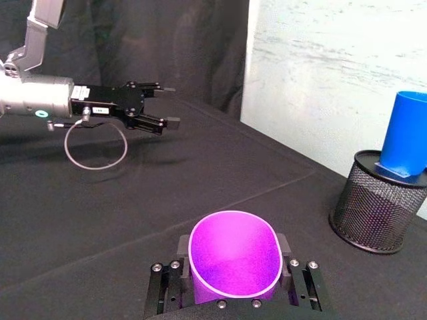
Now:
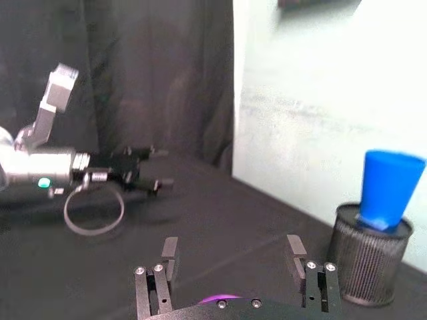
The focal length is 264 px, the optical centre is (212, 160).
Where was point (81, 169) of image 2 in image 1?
[81, 99]
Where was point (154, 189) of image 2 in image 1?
[159, 125]
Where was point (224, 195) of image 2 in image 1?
[232, 140]
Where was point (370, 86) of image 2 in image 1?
[405, 25]
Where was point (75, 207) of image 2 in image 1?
[76, 144]
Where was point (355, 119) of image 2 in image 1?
[381, 65]
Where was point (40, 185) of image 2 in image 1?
[37, 114]
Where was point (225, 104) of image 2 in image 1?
[237, 45]
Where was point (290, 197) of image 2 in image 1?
[299, 147]
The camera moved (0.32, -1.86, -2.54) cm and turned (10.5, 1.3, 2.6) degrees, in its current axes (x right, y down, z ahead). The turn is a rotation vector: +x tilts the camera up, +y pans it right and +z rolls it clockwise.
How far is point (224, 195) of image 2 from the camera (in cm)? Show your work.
Match in image 1: (232, 140)
Lens distortion: small
With the camera's turn undone = (232, 140) rotated by (-10.5, -1.3, -2.6) degrees = (226, 188)
Shift in y = 188 - 195 = -7 px, too small to triangulate
Depth by eye ≈ 59.8 cm
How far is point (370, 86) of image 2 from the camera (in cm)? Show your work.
Match in image 1: (405, 25)
Lens distortion: small
With the camera's turn undone = (405, 25) rotated by (-10.5, -1.3, -2.6) degrees = (378, 75)
Shift in y = 75 - 86 = -11 px
Pixels from centre = 75 - 160 = -85 px
Depth = (focal length · move down - pixels from centre · move ahead) / shift = (264 · (-1.86) - (-85) · (-2.54)) / (-11) = (-491.04 - 215.9) / (-11) = -706.94 / (-11) = 64.3 cm
